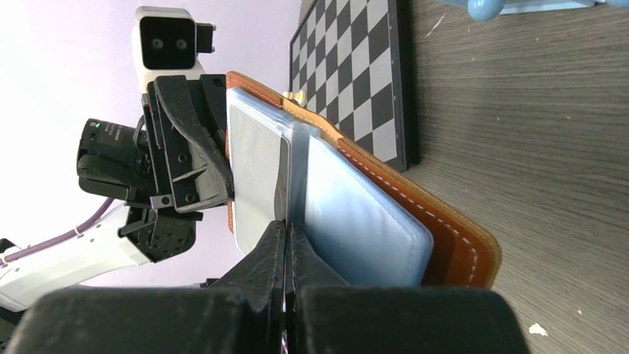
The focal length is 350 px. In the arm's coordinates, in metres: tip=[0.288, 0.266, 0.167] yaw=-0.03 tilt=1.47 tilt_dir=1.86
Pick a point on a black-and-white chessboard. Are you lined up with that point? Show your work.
Black-and-white chessboard: pixel (353, 73)
Spot straight below the gripper: (540, 251)
Gap right in the image: about -0.137 m
Gap up in the image: about 0.221 m
Image right, in the arm's axes = (cos(yaw), sin(yaw)) = (cos(-0.03), sin(-0.03)) = (1.000, -0.030)
Image up, in the arm's axes = (-sin(yaw), cos(yaw)) = (0.030, 1.000)
Move = gap right * image right + gap up * image up = -0.137 * (1.000, -0.030) + 0.221 * (0.030, 1.000) = (-0.130, 0.225) m
Goal = tip + move = (0.288, 0.266) + (-0.130, 0.225) = (0.158, 0.491) m
Distance to move = sqrt((-0.130)^2 + 0.225^2) = 0.260 m
Lined up (within 0.02 m)? 0.260 >= 0.02, so no
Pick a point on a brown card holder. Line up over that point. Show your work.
Brown card holder: pixel (465, 259)
Spot straight below the gripper: (540, 251)
Gap right in the image: about 0.073 m (as if seen from straight overhead; perspective puts the point's pixel left of the landing spot)
Gap up in the image: about -0.022 m
Image right, in the arm's axes = (cos(yaw), sin(yaw)) = (cos(-0.03), sin(-0.03)) = (1.000, -0.030)
Image up, in the arm's axes = (-sin(yaw), cos(yaw)) = (0.030, 1.000)
Move = gap right * image right + gap up * image up = 0.073 * (1.000, -0.030) + (-0.022) * (0.030, 1.000) = (0.072, -0.024) m
Goal = tip + move = (0.288, 0.266) + (0.072, -0.024) = (0.360, 0.242) m
Distance to move = sqrt(0.072^2 + (-0.024)^2) = 0.076 m
Lined up before moving (within 0.02 m)? 0.076 >= 0.02, so no
